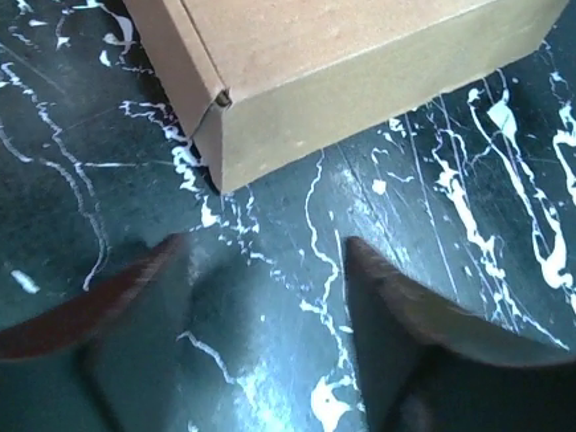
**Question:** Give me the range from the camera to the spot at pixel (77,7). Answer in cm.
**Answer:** approximately 18.7 cm

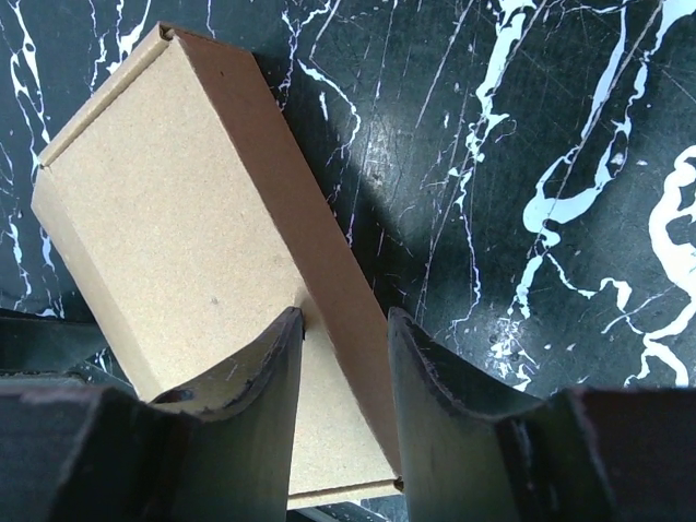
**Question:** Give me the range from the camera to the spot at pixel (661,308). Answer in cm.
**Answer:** approximately 14.8 cm

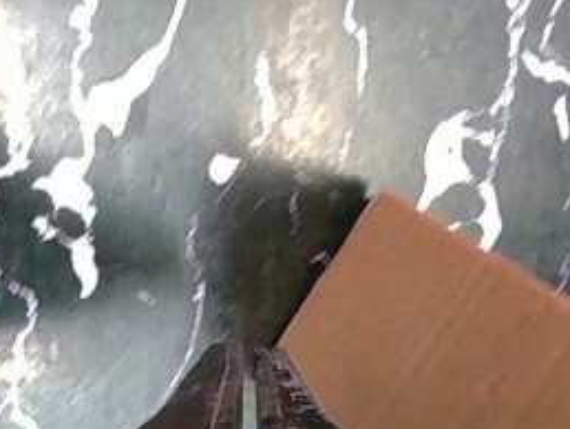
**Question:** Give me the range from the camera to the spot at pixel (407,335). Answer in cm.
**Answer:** approximately 16.1 cm

